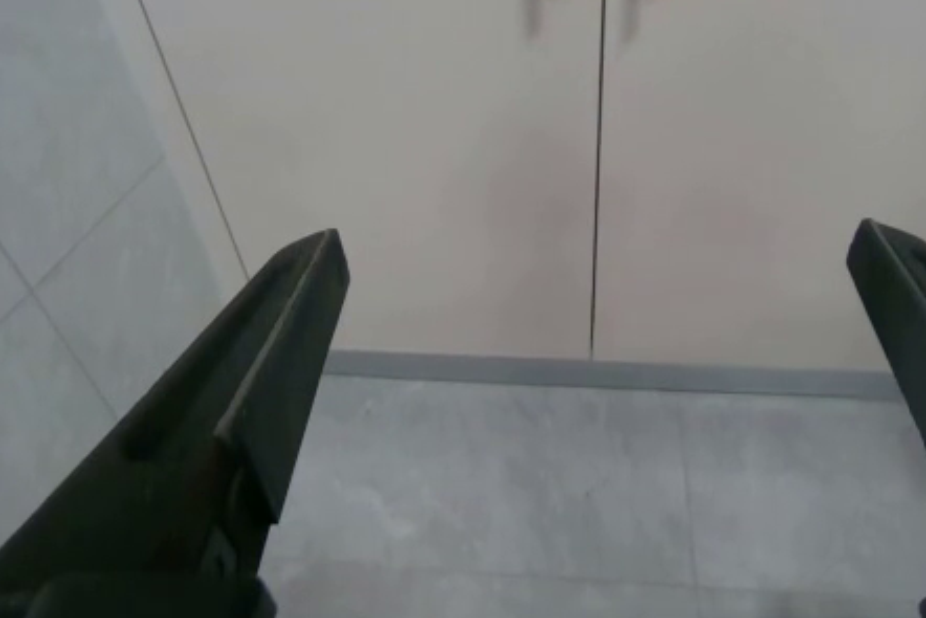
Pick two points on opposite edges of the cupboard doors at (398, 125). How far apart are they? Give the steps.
Physical size ~ 39.2 cm
Edges: (193, 125), (596, 125)
Size in the image = 596 - 193 = 403 px
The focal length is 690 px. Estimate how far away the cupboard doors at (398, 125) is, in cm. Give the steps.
Distance from the camera = focal length * physical size / size in the image = 690 * 39.2 / 403 = 67.1 cm
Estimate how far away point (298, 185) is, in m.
0.714
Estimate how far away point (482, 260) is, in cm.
77.8
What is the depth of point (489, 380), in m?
1.001
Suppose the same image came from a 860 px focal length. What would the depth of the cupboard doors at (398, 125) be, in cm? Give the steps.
Distance from the camera = focal length * physical size / size in the image = 860 * 39.2 / 403 = 83.7 cm
